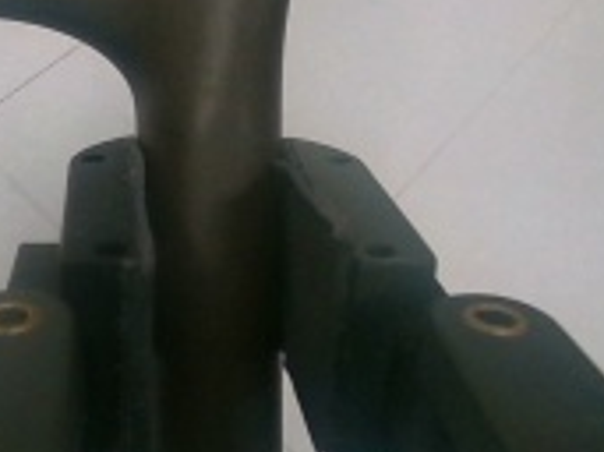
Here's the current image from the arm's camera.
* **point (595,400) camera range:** 7.2 centimetres
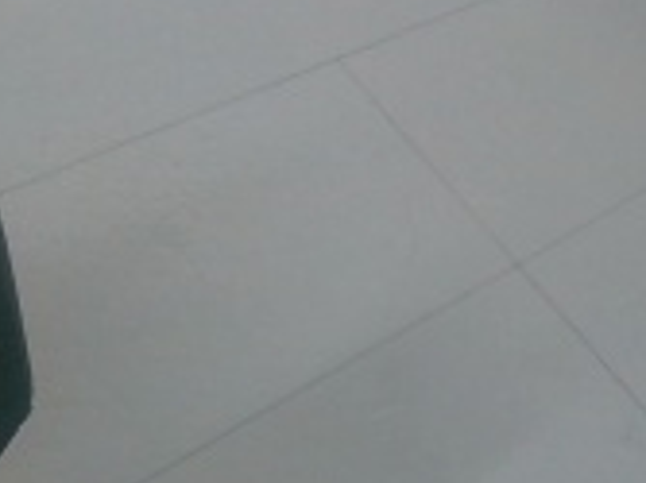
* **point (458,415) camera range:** 21.0 centimetres
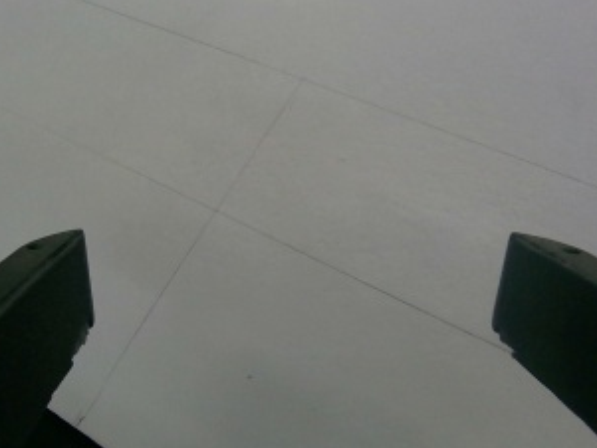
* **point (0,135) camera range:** 22.0 centimetres
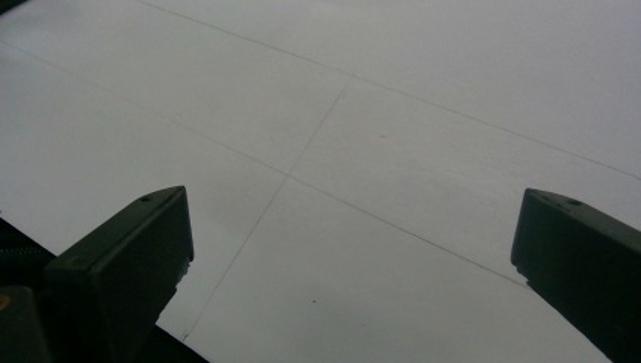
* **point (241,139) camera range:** 22.3 centimetres
